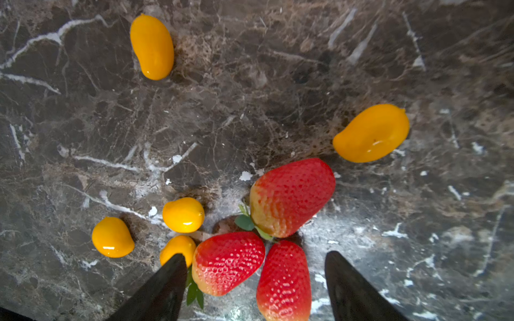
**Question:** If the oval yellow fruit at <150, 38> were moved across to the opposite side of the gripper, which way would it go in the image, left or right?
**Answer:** right

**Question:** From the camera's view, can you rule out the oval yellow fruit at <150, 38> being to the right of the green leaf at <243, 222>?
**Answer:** yes

